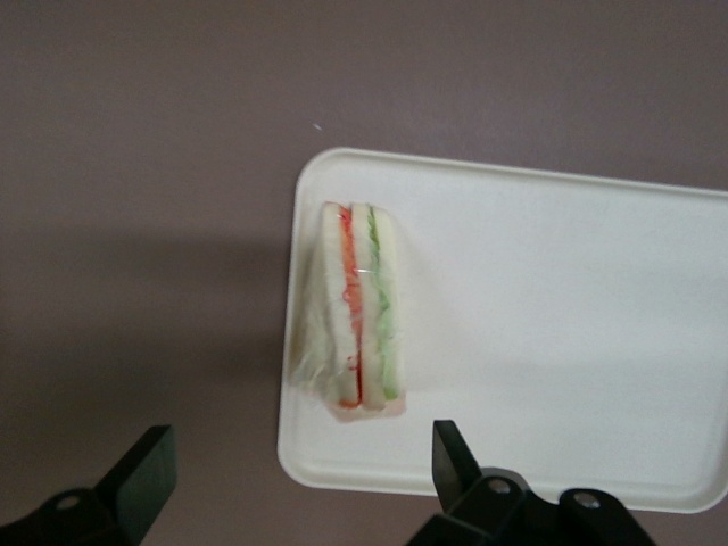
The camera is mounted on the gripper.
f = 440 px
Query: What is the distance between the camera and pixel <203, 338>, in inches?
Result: 13.5
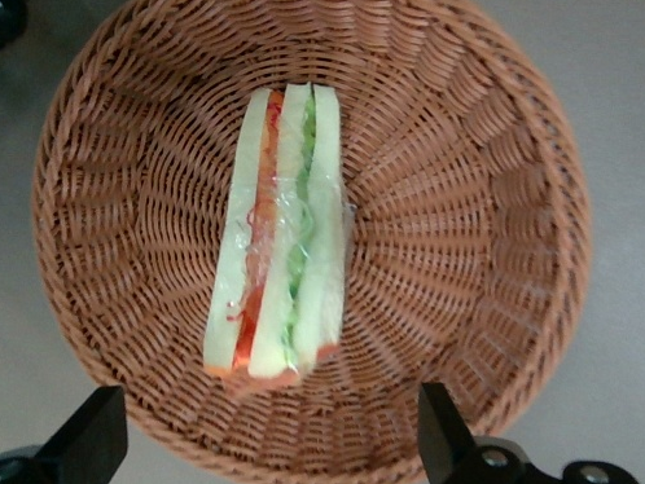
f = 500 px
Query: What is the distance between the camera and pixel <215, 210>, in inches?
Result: 12.0
